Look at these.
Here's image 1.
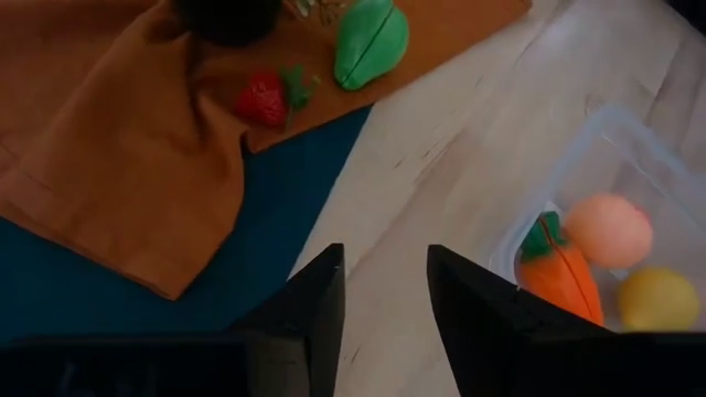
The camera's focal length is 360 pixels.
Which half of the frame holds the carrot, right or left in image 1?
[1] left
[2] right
[2]
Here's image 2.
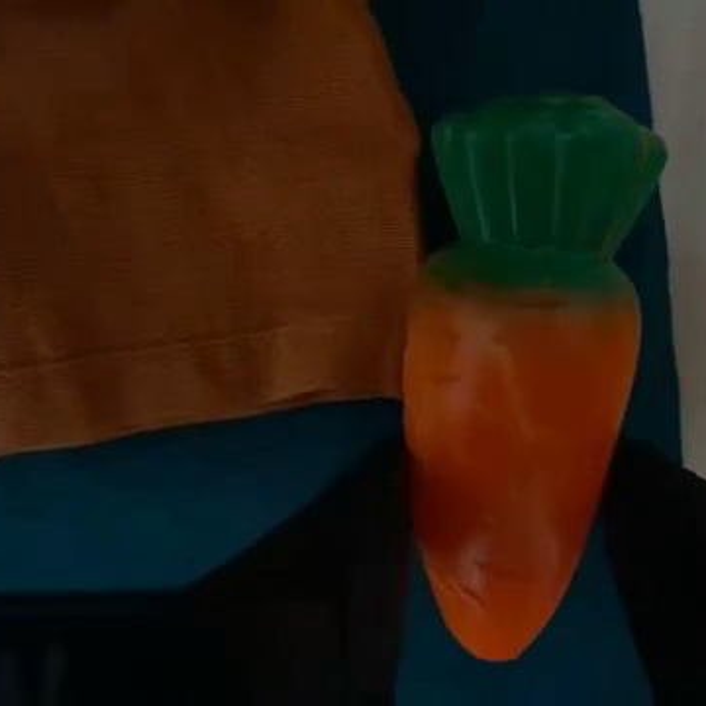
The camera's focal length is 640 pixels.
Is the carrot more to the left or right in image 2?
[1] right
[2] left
[1]
